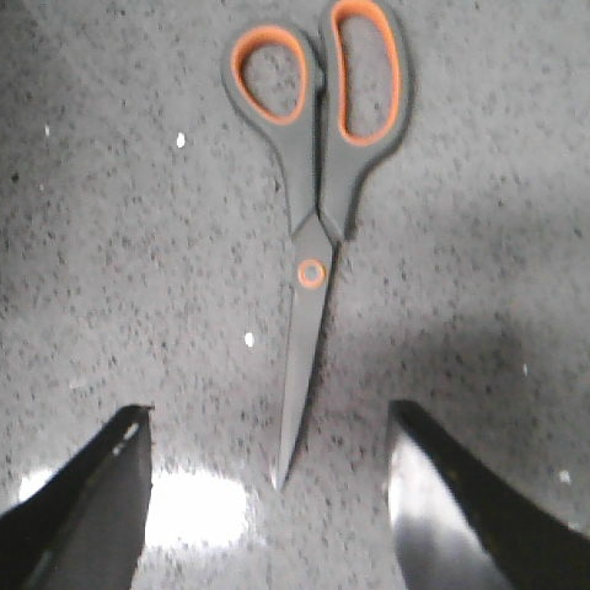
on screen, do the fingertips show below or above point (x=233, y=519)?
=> above
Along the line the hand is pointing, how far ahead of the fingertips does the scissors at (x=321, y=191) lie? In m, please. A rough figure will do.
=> 0.14 metres
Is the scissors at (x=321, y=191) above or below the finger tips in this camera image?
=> above
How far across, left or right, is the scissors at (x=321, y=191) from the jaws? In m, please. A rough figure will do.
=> 0.02 metres to the right
